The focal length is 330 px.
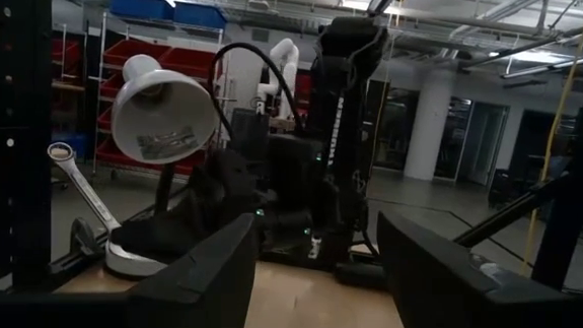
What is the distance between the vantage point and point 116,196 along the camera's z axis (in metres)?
3.055

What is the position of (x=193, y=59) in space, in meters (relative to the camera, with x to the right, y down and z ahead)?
(-1.018, -1.079, 3.395)

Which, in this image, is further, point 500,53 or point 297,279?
point 500,53

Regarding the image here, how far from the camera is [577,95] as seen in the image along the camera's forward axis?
4.721 metres

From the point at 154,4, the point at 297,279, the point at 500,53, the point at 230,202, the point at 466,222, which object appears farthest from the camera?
the point at 500,53

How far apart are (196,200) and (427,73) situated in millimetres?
5584

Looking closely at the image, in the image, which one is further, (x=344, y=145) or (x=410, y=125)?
(x=410, y=125)

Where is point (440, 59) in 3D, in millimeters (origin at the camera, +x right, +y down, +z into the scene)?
(2342, -1640, 5188)

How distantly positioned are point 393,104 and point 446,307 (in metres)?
5.508

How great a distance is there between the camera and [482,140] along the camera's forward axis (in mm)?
5296

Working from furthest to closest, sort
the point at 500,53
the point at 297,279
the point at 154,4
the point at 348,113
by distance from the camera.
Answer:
the point at 500,53
the point at 154,4
the point at 297,279
the point at 348,113

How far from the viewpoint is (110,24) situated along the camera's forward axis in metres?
3.537

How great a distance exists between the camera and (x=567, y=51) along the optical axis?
4476 millimetres

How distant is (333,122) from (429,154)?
5392 millimetres

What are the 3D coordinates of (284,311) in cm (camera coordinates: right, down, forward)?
(-1.0, 19.9, 43.7)

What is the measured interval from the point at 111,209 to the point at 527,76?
594.6cm

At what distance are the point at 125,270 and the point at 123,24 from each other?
386.9cm

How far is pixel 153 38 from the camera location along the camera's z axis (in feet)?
11.661

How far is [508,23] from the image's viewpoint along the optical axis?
4.067m

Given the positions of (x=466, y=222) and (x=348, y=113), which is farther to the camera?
(x=466, y=222)

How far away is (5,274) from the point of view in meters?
0.343

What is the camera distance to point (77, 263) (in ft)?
1.439

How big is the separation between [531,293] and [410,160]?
18.467 ft
